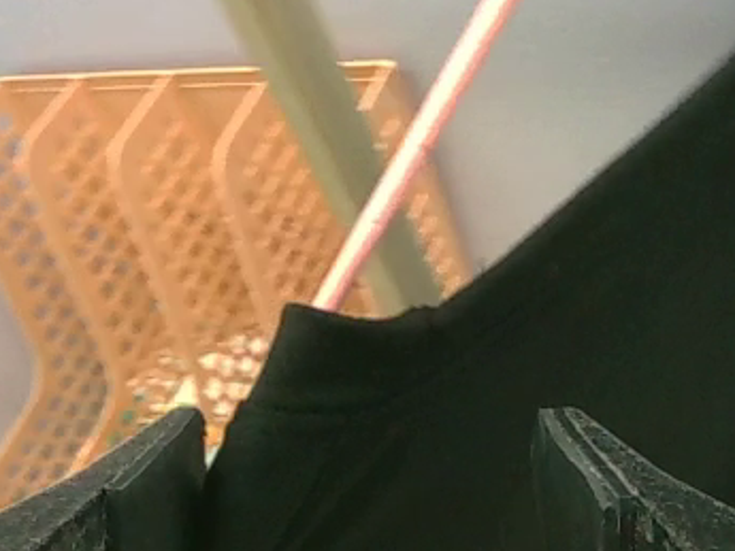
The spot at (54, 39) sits 59 centimetres from the camera.
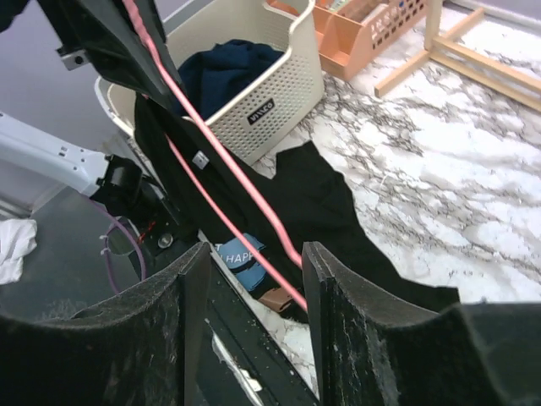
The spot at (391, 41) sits 70 centimetres from the camera.
